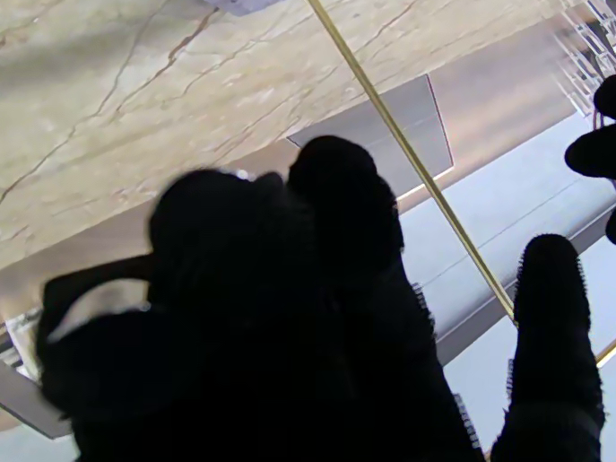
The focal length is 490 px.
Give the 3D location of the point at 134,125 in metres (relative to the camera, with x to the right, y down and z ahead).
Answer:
(-0.113, -0.071, 0.350)

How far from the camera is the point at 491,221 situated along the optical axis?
1.985ft

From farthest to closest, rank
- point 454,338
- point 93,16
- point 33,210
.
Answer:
1. point 454,338
2. point 33,210
3. point 93,16

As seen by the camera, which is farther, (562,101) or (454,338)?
(562,101)

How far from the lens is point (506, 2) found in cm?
48.5

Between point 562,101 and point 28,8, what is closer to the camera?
point 28,8

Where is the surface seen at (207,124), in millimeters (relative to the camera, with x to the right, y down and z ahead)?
(-76, -84, 400)

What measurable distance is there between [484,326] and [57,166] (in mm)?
466

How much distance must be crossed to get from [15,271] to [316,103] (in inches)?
11.92

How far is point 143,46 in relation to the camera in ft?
0.902

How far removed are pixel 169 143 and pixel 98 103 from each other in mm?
100

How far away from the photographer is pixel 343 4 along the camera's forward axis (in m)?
0.330

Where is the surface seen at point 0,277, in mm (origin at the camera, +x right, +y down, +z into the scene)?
(-258, 39, 478)

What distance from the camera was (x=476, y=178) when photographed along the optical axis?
61.5 centimetres

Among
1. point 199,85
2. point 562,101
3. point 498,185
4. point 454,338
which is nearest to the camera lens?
point 199,85

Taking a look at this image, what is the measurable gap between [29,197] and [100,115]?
97 mm

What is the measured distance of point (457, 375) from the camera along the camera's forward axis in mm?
556

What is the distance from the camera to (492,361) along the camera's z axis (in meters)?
0.564

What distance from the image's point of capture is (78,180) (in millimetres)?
387

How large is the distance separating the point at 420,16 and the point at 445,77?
0.231 meters

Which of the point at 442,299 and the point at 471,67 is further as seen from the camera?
the point at 471,67

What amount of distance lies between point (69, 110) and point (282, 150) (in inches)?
10.55

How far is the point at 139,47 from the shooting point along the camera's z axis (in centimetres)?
27.5
